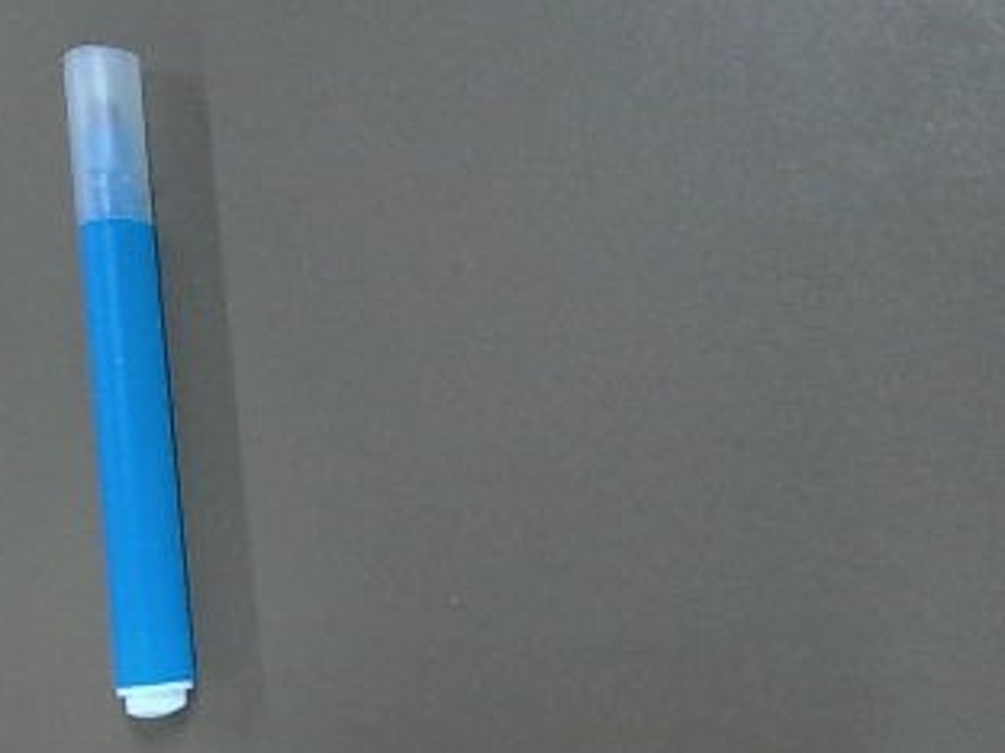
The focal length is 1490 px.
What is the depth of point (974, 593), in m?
0.273
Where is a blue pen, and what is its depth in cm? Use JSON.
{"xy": [104, 98], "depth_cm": 30.0}
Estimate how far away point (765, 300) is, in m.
0.283
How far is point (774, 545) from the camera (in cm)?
28.0
